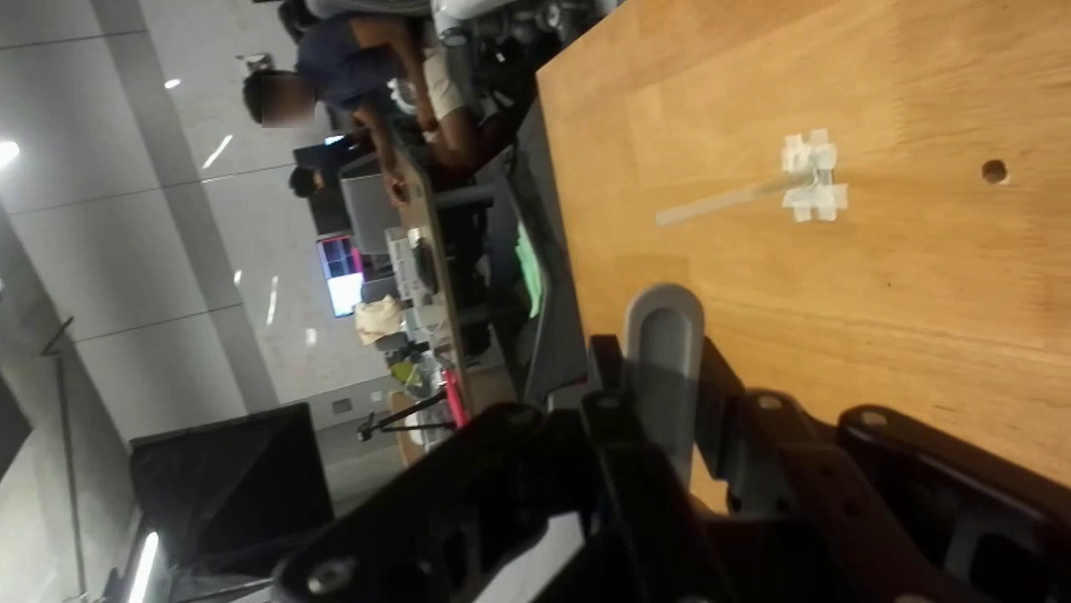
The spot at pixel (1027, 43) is 0.0 centimetres above the table.
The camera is 23.8 centimetres above the table.
